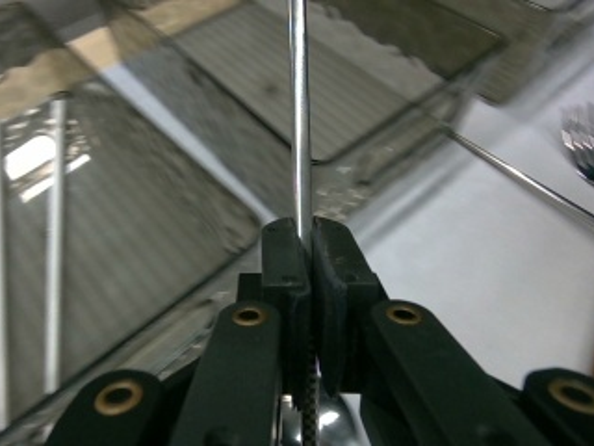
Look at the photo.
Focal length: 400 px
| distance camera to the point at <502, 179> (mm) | 282 |
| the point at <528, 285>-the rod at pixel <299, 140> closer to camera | rod at pixel <299, 140> |
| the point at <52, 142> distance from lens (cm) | 28.6 |
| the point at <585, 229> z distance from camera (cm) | 26.1 |
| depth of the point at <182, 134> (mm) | 299 |
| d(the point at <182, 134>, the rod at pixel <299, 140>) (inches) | 8.4 |
